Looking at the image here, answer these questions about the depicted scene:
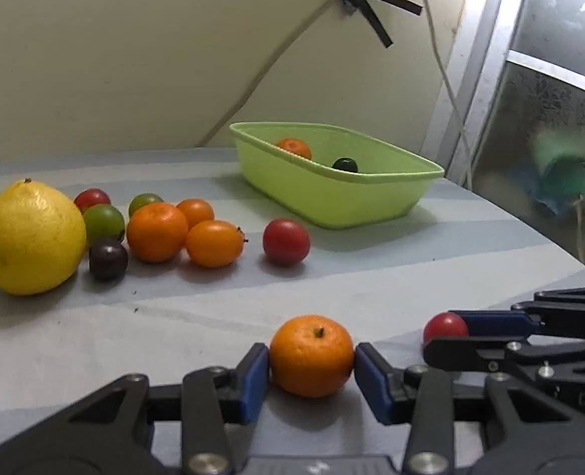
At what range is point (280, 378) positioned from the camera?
0.15 meters

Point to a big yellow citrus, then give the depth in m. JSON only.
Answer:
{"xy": [31, 238], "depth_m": 0.154}

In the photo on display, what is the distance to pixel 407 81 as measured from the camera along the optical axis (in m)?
0.61

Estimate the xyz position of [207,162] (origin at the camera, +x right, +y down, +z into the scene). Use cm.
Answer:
(-9.9, -8.8, 42.4)

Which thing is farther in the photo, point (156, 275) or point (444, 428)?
point (156, 275)

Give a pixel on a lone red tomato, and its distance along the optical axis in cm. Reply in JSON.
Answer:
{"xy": [286, 240], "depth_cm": 23.3}

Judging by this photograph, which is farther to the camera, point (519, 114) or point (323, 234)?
point (519, 114)

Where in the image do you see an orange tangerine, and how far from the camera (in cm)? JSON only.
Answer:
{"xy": [311, 354], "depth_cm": 14.2}

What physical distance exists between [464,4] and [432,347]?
68.3cm

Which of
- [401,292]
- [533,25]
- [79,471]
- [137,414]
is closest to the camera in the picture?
[79,471]

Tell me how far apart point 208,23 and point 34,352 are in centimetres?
42.3

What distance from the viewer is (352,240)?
30.1 centimetres

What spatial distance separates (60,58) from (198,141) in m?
0.23

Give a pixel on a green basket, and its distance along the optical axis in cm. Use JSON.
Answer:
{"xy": [334, 171], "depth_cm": 26.6}

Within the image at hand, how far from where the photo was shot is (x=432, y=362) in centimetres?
17.6

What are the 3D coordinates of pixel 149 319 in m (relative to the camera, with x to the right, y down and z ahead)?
(-0.075, 0.041, 0.181)

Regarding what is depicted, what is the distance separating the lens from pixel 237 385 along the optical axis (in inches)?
4.26

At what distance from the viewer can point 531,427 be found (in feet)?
0.20

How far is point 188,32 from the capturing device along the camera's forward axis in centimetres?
40.8

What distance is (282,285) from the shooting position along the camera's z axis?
23.0 centimetres

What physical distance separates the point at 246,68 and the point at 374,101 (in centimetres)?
23.6
